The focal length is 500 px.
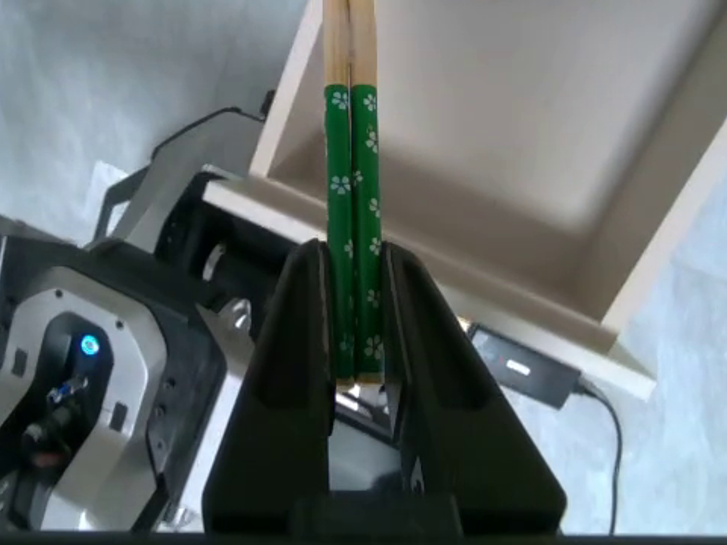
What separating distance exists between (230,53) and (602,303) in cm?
79.9

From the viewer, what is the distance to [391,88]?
55.4 cm

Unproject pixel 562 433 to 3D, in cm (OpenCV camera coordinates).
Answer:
(36.9, 30.3, 96.5)

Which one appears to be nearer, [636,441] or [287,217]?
[287,217]

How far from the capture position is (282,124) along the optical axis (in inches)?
17.72

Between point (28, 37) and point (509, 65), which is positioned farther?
point (28, 37)

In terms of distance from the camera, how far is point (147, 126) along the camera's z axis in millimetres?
993

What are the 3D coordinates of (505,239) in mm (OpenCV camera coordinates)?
(157, -37, 574)

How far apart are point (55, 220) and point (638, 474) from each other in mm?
1358

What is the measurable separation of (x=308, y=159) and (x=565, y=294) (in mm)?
310

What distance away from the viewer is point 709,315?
0.878 m

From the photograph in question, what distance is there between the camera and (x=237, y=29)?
2.977 ft

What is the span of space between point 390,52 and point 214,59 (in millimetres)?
530

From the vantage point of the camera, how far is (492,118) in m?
0.546

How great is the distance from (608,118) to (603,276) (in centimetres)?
17.2

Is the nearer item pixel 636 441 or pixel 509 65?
pixel 509 65

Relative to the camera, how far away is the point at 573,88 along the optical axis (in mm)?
526

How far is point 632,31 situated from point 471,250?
0.862 ft

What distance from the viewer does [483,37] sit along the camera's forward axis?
0.526 metres

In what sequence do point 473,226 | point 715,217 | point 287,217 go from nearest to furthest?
point 287,217
point 473,226
point 715,217

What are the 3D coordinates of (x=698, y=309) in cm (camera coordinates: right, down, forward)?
(55.7, 6.2, 88.0)

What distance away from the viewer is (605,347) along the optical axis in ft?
1.337

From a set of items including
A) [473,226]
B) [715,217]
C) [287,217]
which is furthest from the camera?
[715,217]
